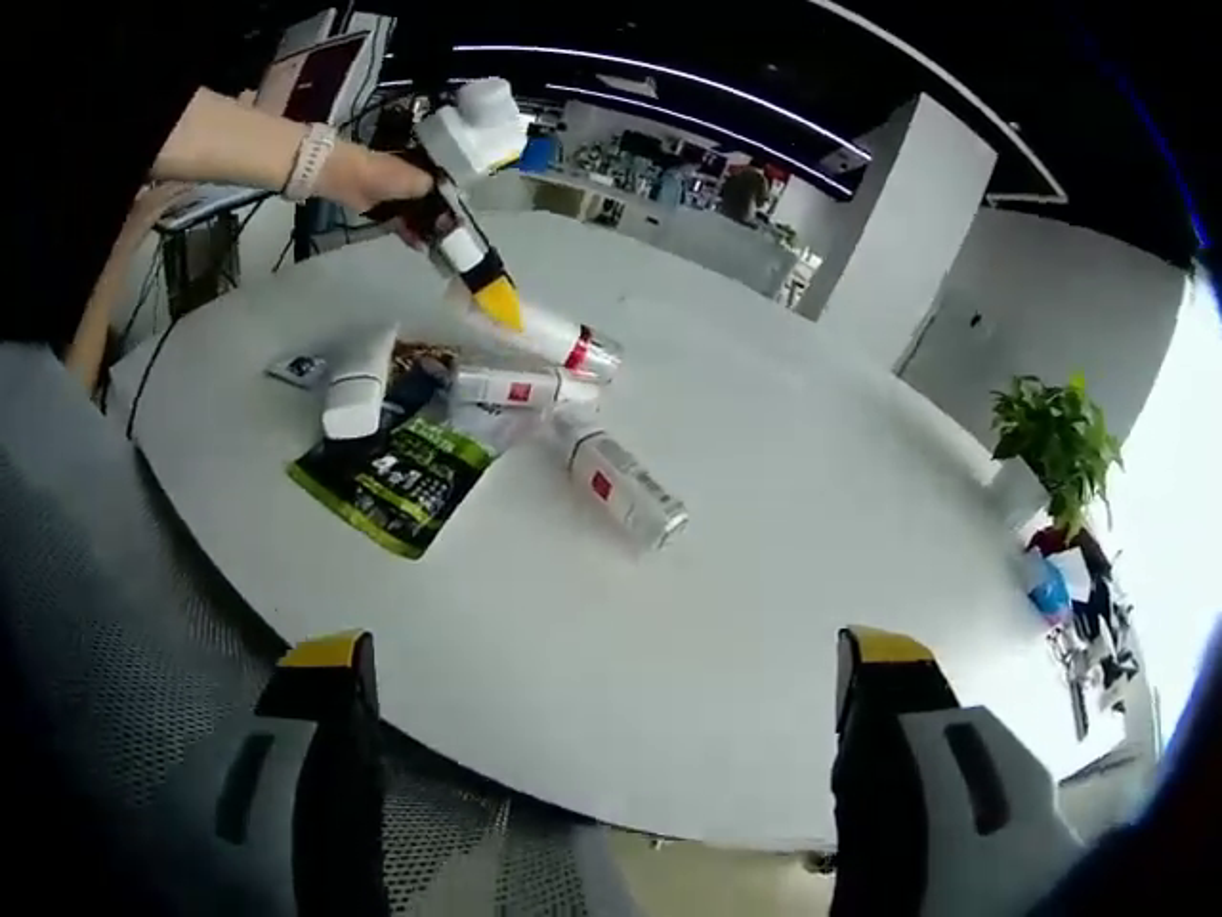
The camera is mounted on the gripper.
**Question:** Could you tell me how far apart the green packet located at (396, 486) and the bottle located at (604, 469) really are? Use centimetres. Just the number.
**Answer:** 12.8

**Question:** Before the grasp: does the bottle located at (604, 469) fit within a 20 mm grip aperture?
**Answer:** Nope

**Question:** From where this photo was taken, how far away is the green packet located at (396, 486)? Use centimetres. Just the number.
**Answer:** 21.5

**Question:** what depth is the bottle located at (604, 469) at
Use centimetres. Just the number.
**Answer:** 24.8

